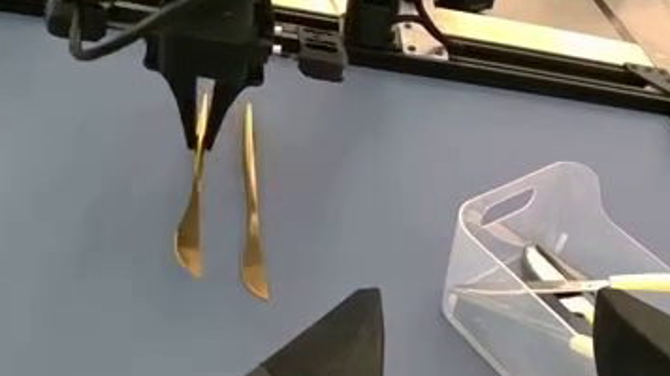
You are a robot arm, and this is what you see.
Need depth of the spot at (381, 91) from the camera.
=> about 24.9 inches
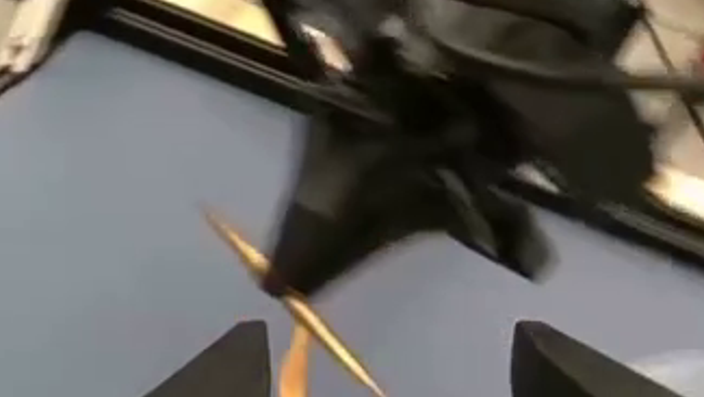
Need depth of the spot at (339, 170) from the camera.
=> about 10.2 inches
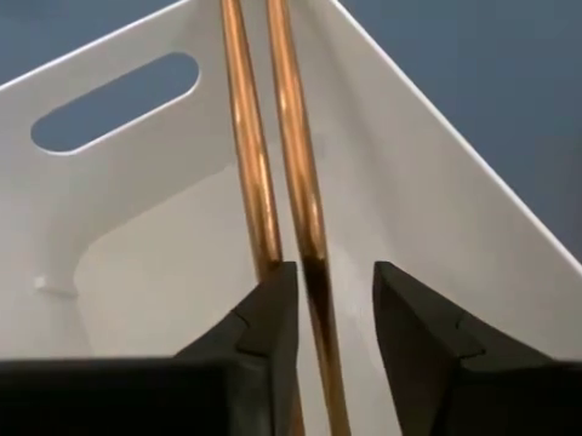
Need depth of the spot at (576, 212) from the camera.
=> about 6.7 inches
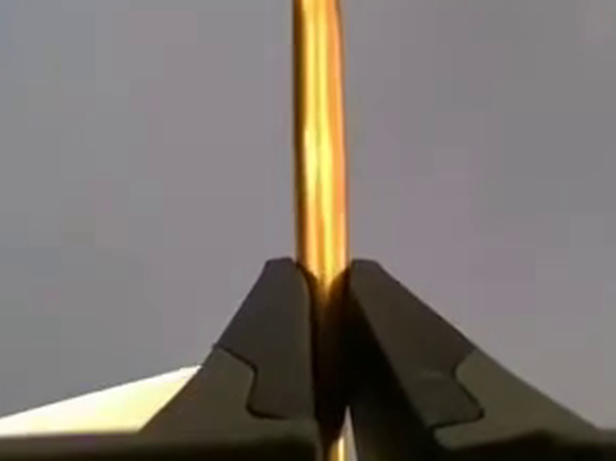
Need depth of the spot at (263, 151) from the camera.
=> about 12.7 inches
